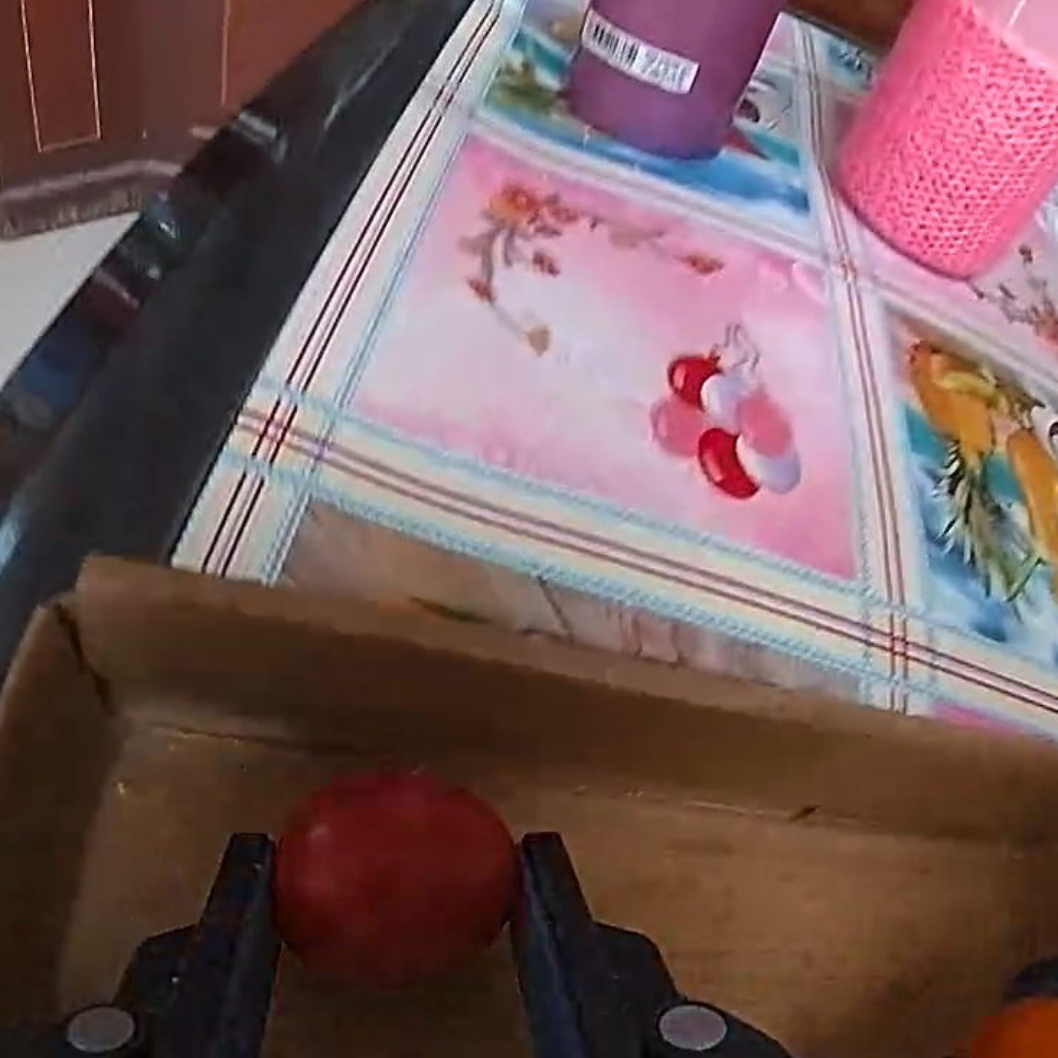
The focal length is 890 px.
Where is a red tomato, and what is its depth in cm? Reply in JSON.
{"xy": [397, 875], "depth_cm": 10.7}
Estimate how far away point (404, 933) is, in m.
0.106
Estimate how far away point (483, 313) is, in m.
0.208
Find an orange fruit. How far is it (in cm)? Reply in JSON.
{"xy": [1037, 1051], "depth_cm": 9.8}
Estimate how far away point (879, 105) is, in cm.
24.1
